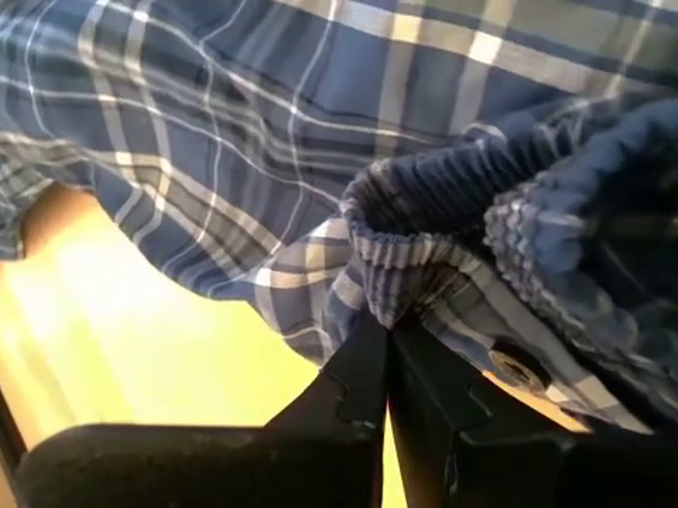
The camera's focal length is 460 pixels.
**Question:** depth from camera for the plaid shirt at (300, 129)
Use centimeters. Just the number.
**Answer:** 14.2

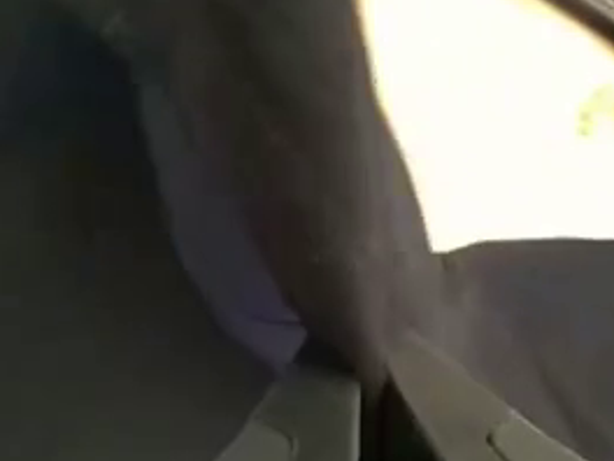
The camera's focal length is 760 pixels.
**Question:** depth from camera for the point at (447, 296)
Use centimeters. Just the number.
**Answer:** 41.2

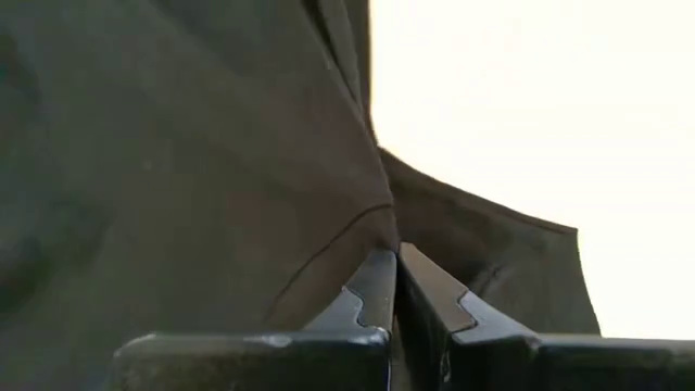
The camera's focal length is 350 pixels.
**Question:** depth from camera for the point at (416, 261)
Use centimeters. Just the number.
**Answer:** 8.8

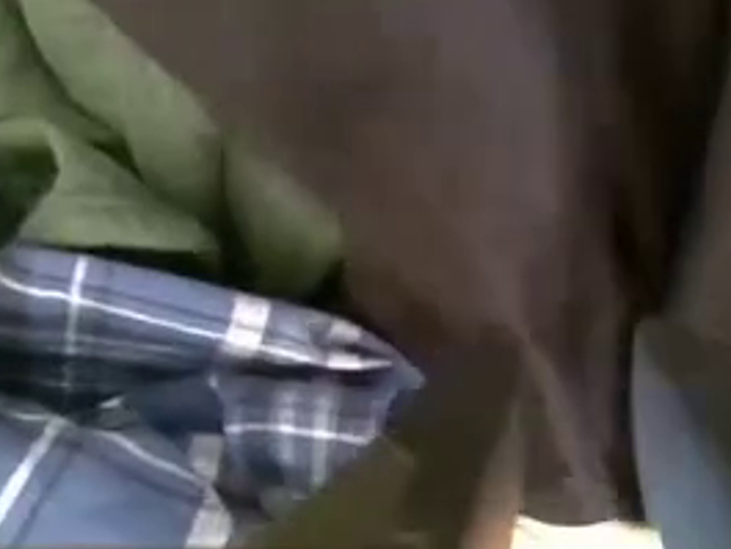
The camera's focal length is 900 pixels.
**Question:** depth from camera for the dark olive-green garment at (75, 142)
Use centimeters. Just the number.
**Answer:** 16.1

